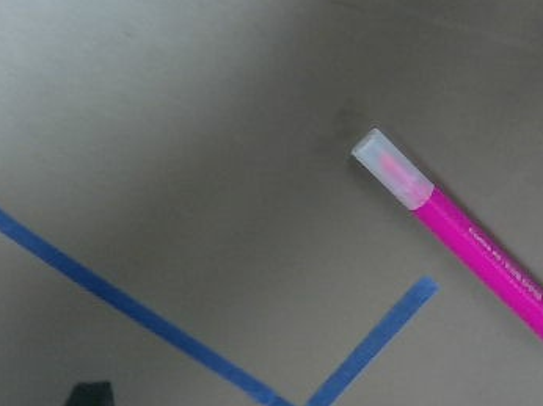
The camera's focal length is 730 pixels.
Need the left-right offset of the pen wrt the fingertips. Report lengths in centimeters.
7.4 right
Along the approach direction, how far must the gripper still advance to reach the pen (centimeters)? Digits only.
15.7
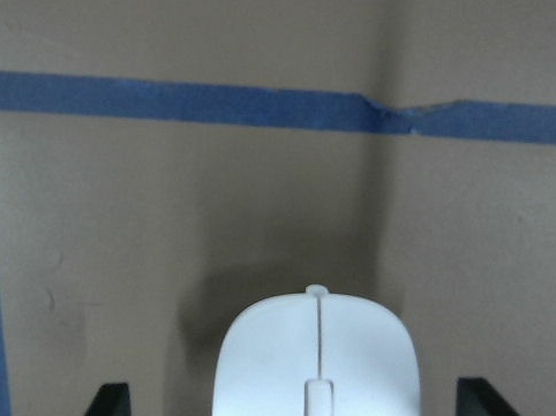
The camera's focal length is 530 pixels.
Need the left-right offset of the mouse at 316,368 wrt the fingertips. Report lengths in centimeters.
0.5 right
